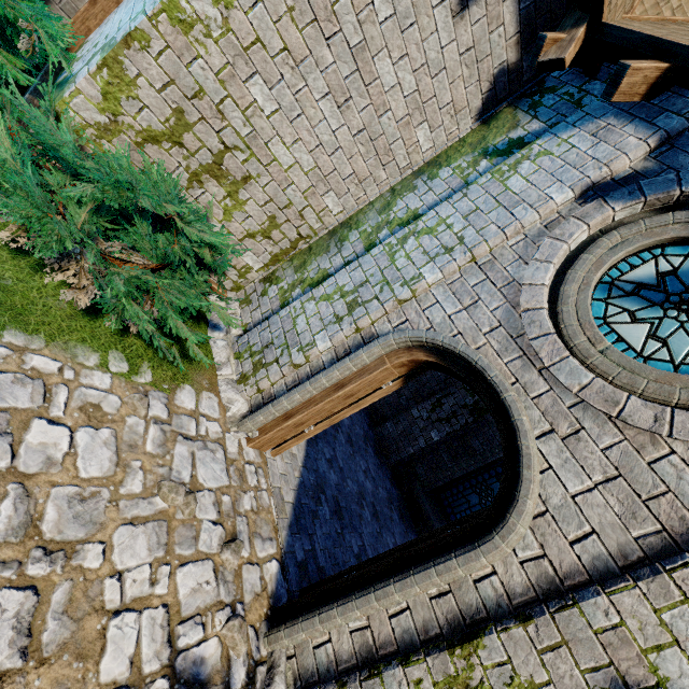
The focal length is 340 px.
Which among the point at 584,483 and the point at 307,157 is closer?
the point at 584,483

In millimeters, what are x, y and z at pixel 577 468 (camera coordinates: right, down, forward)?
(1768, 943, 2613)

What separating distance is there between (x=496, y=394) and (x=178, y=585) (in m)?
3.05

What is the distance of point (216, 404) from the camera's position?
4.21m

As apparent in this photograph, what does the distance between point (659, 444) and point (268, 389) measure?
3.77m

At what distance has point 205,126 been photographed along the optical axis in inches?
152

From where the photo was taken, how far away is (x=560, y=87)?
441 cm

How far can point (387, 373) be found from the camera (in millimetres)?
3957

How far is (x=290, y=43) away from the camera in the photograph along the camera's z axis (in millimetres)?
3543

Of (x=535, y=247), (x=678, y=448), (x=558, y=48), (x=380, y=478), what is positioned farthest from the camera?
(x=380, y=478)

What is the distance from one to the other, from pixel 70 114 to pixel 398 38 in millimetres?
3520

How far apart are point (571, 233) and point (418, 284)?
1538mm

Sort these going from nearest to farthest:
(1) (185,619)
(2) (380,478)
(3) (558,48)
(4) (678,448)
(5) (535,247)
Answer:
(4) (678,448), (1) (185,619), (5) (535,247), (3) (558,48), (2) (380,478)

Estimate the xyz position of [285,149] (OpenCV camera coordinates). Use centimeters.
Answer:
(-73, -244, 430)

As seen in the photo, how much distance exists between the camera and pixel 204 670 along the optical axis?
2.52 meters

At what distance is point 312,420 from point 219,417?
1119 mm

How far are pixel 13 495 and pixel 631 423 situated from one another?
170 inches

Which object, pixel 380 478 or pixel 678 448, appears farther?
pixel 380 478

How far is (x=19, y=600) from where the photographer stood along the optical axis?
2.03m

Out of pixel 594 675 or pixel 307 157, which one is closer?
pixel 594 675

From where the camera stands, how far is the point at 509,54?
4.28 metres

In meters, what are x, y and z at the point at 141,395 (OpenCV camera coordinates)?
(-1.95, 0.49, 3.30)

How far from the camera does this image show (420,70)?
410 centimetres
